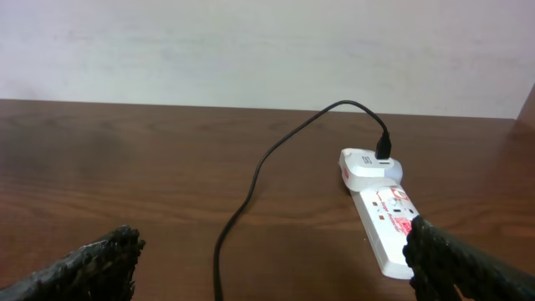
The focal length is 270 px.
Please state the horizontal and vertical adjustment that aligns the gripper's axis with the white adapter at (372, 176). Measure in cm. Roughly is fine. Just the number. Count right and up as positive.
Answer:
13, -9
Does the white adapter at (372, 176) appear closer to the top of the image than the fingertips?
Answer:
yes
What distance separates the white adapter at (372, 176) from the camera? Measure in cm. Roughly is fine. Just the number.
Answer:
33
